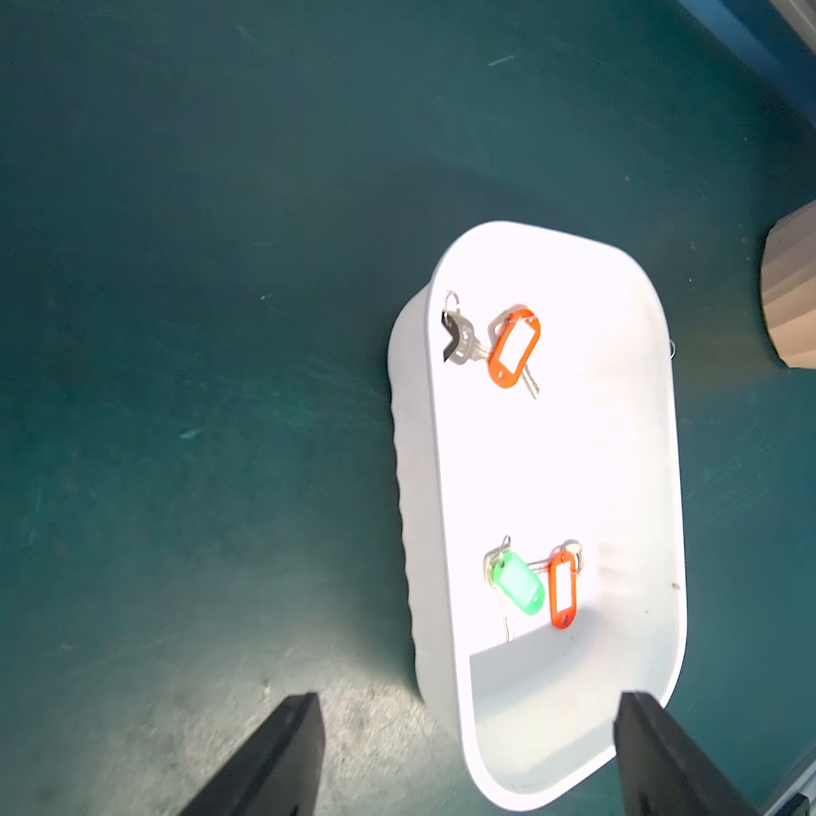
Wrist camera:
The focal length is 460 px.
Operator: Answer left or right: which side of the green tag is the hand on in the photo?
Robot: Left
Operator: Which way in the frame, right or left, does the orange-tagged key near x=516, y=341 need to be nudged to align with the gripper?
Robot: Left
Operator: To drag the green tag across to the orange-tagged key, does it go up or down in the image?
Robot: Up
